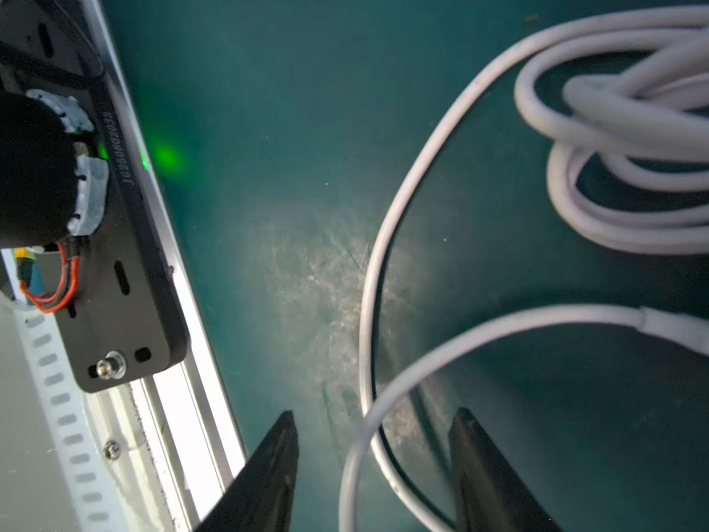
> How far away from the viewer does point 547,221 sit (cm)? Roughly is fine. Spell it out.
ten centimetres
> What's the camera's distance to point 238,234 (cm)? Roughly is fine. Spell it out.
fourteen centimetres
> Point 550,262 is how far from the camera (cm)? Roughly is fine. Spell it out.
ten centimetres
> Guess how far point 265,493 is from the lens. Use cm. Roughly is fine. Spell it out.
seven centimetres
